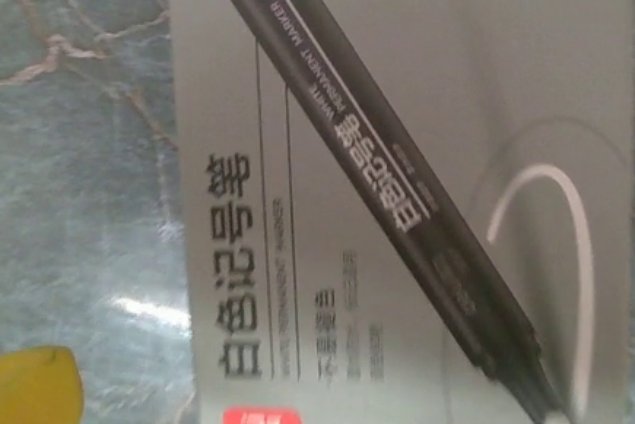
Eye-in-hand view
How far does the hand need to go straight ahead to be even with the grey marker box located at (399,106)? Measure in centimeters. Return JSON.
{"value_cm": 2.9}
